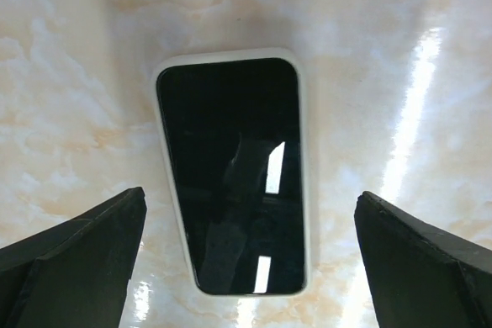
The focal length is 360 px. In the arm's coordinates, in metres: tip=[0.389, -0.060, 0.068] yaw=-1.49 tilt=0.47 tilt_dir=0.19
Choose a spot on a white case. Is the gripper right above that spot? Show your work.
White case: at (229, 55)
Where the gripper would land: (251, 158)
Gap right in the image ≈ -0.012 m
Gap up in the image ≈ 0.051 m
Image right, in the arm's axes = (cos(yaw), sin(yaw)) = (cos(-1.49), sin(-1.49)) = (0.081, -0.997)
Image up, in the arm's axes = (-sin(yaw), cos(yaw)) = (0.997, 0.081)
Move = gap right * image right + gap up * image up = -0.012 * (0.081, -0.997) + 0.051 * (0.997, 0.081) = (0.050, 0.016) m
New position = tip + move = (0.389, -0.060) + (0.050, 0.016) = (0.439, -0.044) m
Distance to move = sqrt(0.050^2 + 0.016^2) = 0.052 m
Lined up (within 0.02 m)? 0.052 >= 0.02, so no
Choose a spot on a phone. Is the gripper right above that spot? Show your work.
Phone: at (233, 172)
Where the gripper would land: (251, 158)
Gap right in the image ≈ -0.010 m
Gap up in the image ≈ -0.008 m
Image right, in the arm's axes = (cos(yaw), sin(yaw)) = (cos(-1.49), sin(-1.49)) = (0.081, -0.997)
Image up, in the arm's axes = (-sin(yaw), cos(yaw)) = (0.997, 0.081)
Move = gap right * image right + gap up * image up = -0.010 * (0.081, -0.997) + (-0.008) * (0.997, 0.081) = (-0.009, 0.009) m
New position = tip + move = (0.389, -0.060) + (-0.009, 0.009) = (0.380, -0.051) m
Distance to move = sqrt((-0.009)^2 + 0.009^2) = 0.013 m
Lined up (within 0.02 m)? 0.013 < 0.02, so yes
